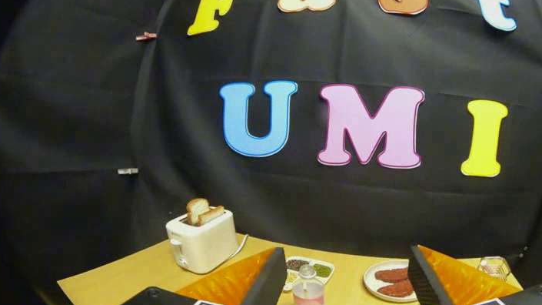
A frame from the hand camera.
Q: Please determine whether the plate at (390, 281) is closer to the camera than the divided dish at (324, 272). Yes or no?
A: Yes.
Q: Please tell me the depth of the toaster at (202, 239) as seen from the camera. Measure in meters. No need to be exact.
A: 0.64 m.
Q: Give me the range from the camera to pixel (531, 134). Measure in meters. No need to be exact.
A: 0.52 m.
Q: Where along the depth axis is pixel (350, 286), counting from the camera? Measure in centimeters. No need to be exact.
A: 55 cm.
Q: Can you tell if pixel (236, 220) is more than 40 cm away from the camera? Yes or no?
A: Yes.
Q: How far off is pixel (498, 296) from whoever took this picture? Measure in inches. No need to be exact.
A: 2 in.
